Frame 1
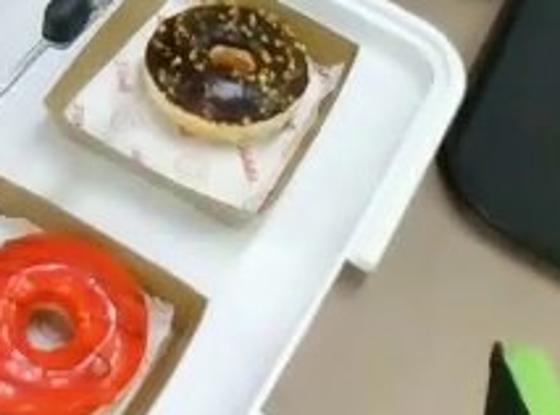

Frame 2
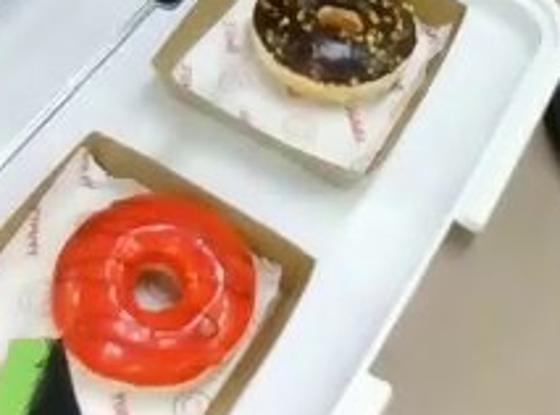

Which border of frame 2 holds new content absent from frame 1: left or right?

Left

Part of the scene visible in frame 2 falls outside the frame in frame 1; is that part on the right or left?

Left

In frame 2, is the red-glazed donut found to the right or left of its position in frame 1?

Right

